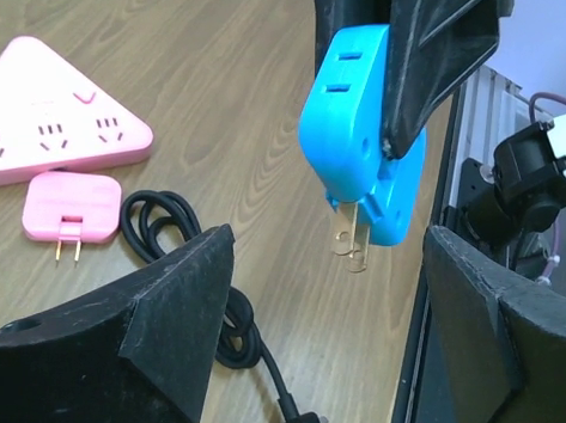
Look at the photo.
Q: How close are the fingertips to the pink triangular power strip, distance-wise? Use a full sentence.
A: The gap between the jaw tips and the pink triangular power strip is about 32.7 centimeters.
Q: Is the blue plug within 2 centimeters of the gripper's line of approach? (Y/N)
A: N
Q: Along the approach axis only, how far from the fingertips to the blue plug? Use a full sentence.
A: In the gripper's forward direction, the gap from the tips to the blue plug measures 0.8 centimeters.
